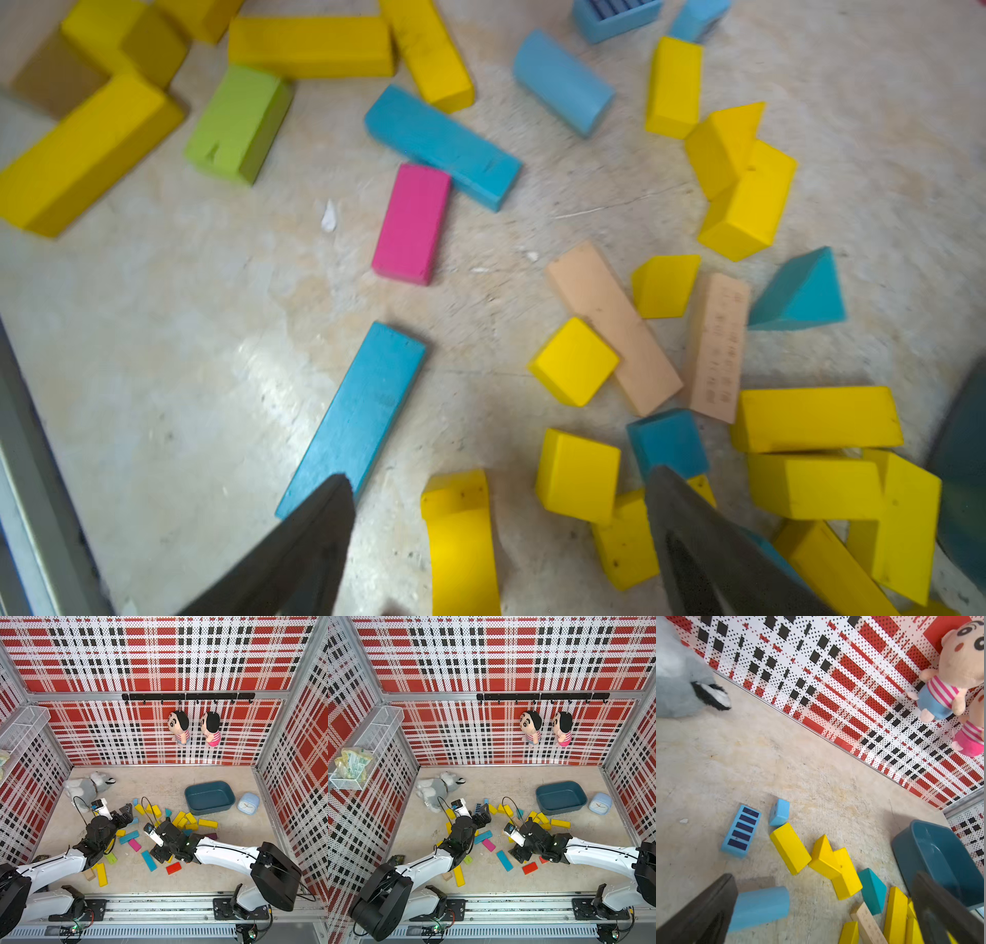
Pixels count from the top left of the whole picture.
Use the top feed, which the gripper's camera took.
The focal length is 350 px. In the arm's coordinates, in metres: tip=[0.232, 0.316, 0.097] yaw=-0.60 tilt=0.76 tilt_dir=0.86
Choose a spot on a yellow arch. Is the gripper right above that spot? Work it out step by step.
Yellow arch: at (461, 534)
Spot straight below the gripper: (478, 460)
Error right in the image ≈ -0.008 m
Error up in the image ≈ -0.026 m
Image right, in the arm's axes = (cos(yaw), sin(yaw)) = (cos(-0.60), sin(-0.60)) = (0.825, -0.565)
Image up, in the arm's axes = (-sin(yaw), cos(yaw)) = (0.565, 0.825)
Move = error right × image right + error up × image up = -0.008 × (0.825, -0.565) + (-0.026) × (0.565, 0.825) = (-0.021, -0.017) m
Target = tip + move = (0.232, 0.316) + (-0.021, -0.017) = (0.211, 0.299) m
Length of the move = √((-0.021)² + (-0.017)²) = 0.027 m
Lined up (within 0.02 m)? 0.027 ≥ 0.02, so no
